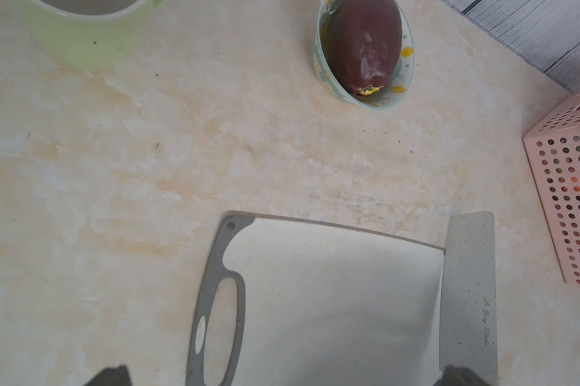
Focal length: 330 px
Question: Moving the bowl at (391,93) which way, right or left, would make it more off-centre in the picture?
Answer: Right.

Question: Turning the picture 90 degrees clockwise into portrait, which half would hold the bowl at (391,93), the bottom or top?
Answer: Bottom.

